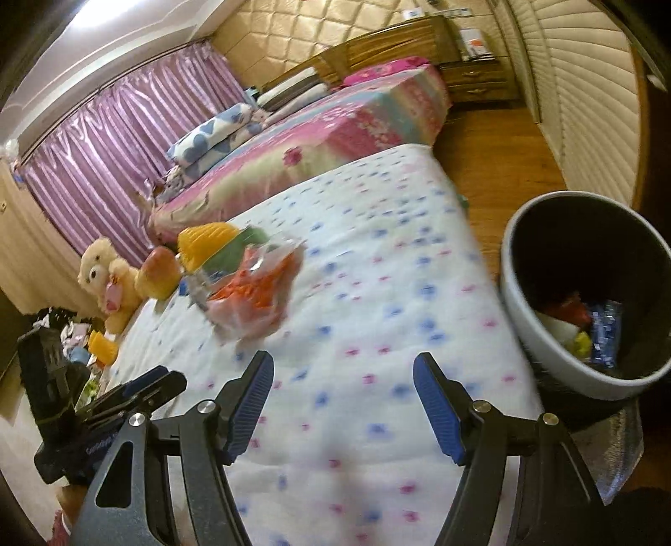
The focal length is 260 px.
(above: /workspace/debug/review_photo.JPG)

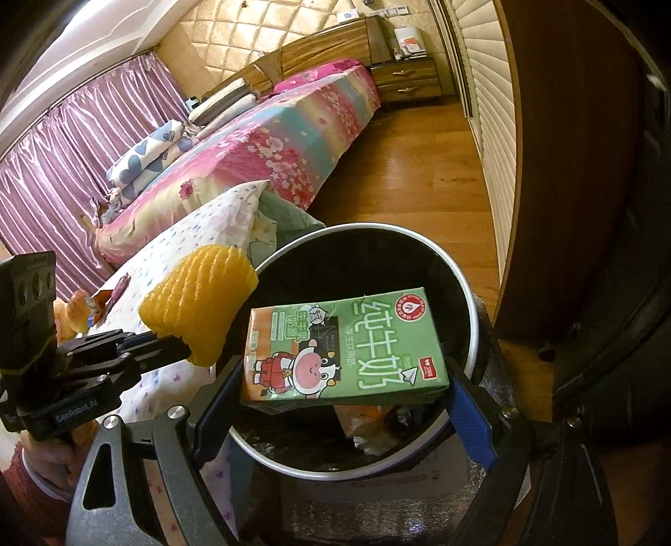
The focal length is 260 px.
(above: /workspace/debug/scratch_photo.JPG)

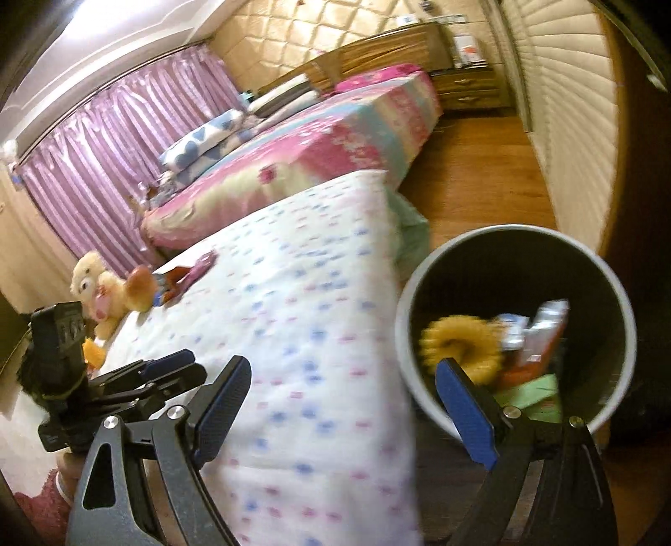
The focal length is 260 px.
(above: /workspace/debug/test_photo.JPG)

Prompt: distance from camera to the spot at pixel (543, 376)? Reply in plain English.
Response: It's about 173 mm away.

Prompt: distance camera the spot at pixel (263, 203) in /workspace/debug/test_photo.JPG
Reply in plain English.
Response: About 701 mm.

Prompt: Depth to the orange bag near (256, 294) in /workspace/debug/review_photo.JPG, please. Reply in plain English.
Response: The depth is 204 mm.

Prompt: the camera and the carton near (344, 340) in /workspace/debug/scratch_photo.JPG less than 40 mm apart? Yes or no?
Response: No.

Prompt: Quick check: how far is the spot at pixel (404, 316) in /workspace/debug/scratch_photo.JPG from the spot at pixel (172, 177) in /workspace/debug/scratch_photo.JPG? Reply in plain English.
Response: 1027 mm

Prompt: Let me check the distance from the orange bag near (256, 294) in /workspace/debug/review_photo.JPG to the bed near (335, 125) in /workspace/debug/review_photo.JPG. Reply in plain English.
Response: It's about 625 mm.

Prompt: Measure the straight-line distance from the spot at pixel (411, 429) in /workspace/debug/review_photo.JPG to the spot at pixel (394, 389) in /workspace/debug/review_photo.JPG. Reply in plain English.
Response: About 24 mm.

